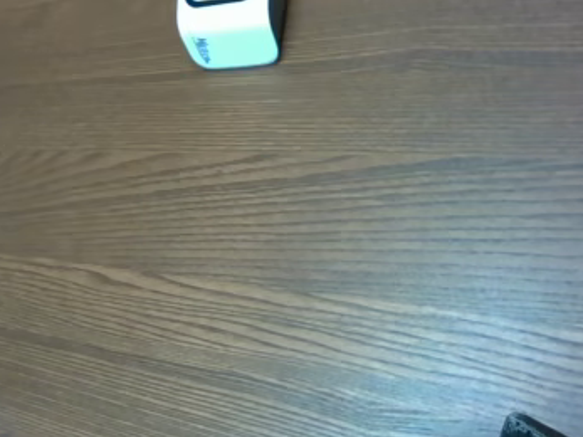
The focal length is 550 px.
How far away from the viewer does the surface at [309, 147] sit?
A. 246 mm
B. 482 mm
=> B
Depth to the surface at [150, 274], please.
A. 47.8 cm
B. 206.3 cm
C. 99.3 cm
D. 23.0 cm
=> A
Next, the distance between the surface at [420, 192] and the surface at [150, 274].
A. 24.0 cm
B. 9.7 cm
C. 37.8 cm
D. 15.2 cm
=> A
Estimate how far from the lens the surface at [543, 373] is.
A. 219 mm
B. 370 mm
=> B
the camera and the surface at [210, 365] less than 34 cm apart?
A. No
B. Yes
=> A
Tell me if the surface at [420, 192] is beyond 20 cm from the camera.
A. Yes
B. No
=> A
